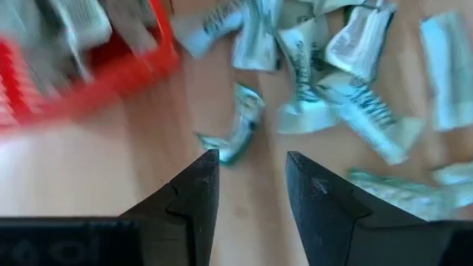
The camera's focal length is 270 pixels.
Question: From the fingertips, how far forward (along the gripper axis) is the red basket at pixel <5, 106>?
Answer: 42 millimetres.

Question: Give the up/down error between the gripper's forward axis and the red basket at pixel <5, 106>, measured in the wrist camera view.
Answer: 12 millimetres up.

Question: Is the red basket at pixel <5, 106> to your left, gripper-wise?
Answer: Yes.

